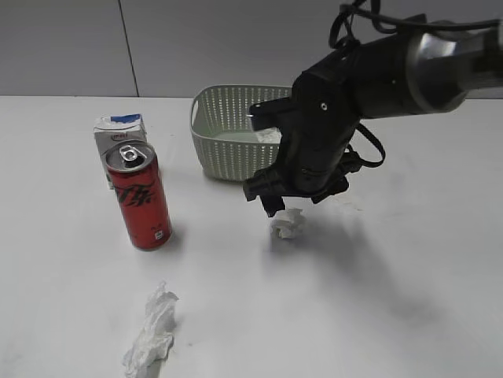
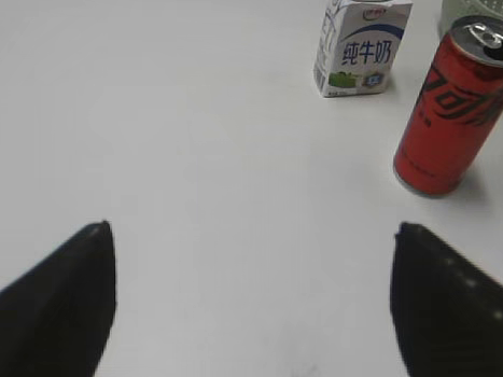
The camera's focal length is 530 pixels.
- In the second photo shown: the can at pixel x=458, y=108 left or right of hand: right
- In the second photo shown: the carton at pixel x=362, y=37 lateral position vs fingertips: right by 9.9 centimetres
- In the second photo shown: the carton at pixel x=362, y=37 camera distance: 45.4 centimetres
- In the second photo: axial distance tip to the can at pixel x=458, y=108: 23.9 centimetres
